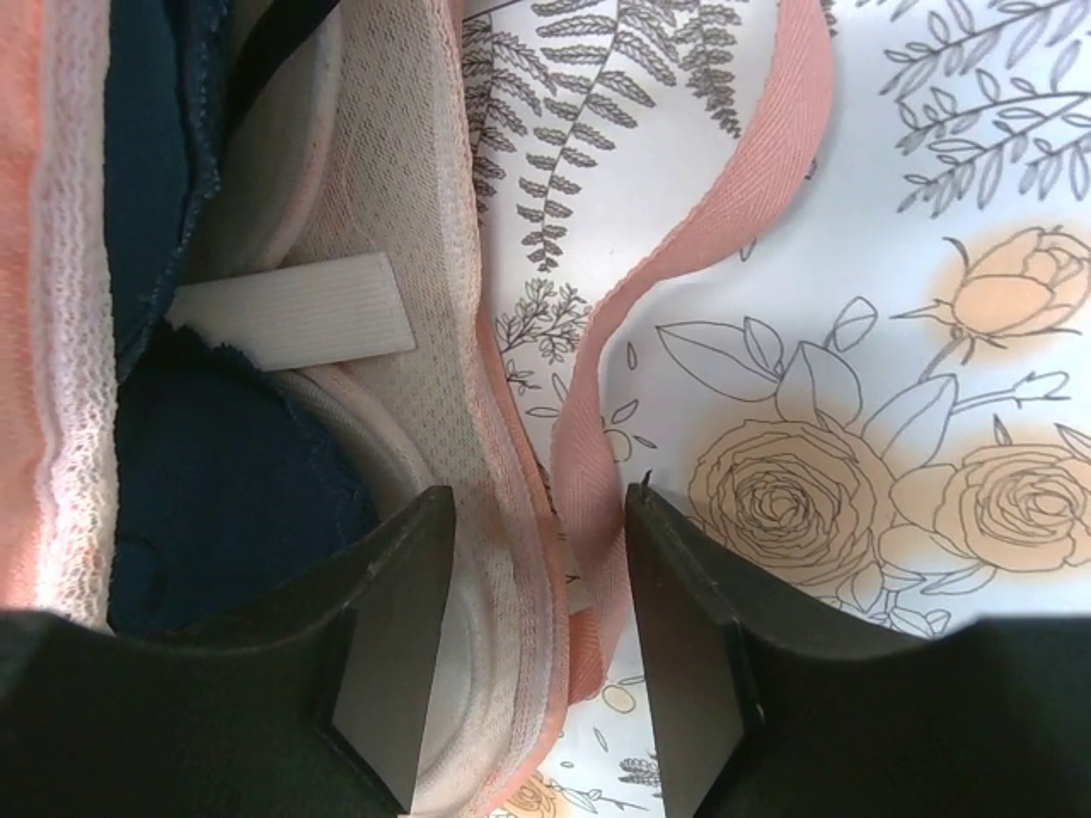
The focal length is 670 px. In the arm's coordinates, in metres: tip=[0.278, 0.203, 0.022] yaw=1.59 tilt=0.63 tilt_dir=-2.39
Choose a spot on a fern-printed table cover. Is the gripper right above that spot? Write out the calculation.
Fern-printed table cover: at (858, 399)
Where the gripper would land: (541, 500)
Gap right in the picture ~ 0.059 m
Gap up in the picture ~ 0.031 m
Picture right, in the arm's axes = (cos(yaw), sin(yaw)) = (cos(1.59), sin(1.59)) = (-0.019, 1.000)
Picture up, in the arm's axes = (-sin(yaw), cos(yaw)) = (-1.000, -0.019)
Move = gap right * picture right + gap up * picture up = 0.059 * (-0.019, 1.000) + 0.031 * (-1.000, -0.019) = (-0.032, 0.058) m
Goal = tip + move = (0.278, 0.203) + (-0.032, 0.058) = (0.246, 0.261) m
Length of the move = sqrt((-0.032)**2 + 0.058**2) = 0.066 m
Lined up (within 0.02 m)? 0.066 >= 0.02, so no
